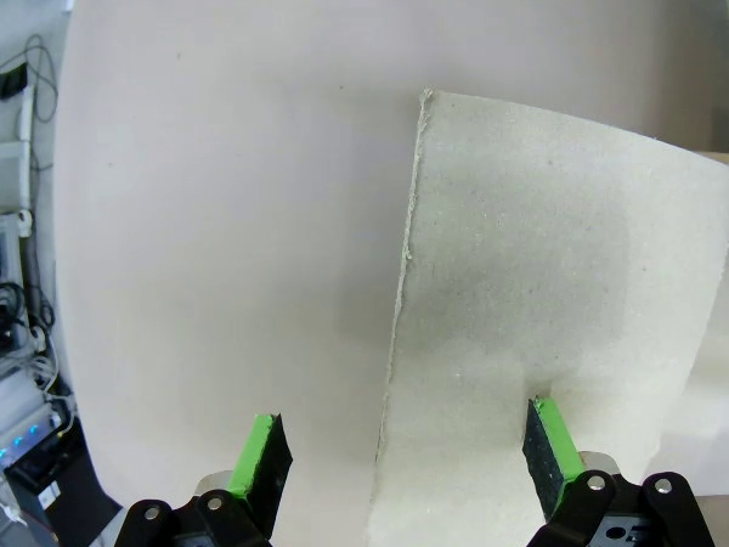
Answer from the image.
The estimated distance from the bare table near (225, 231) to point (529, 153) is 220mm.
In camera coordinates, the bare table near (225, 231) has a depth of 284mm.
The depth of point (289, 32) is 241mm.
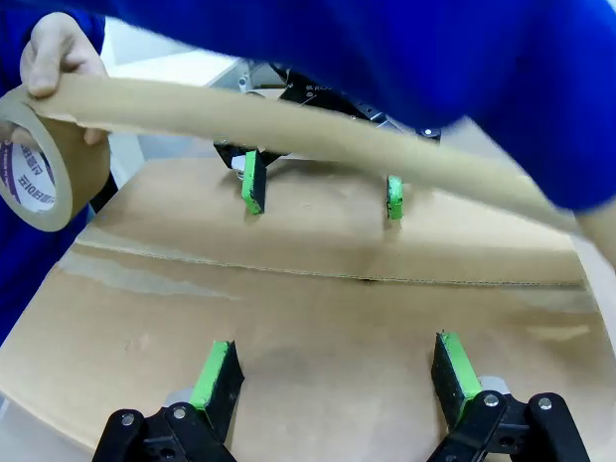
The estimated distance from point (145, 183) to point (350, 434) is 248mm.
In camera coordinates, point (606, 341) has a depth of 134mm.
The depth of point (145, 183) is 281mm.
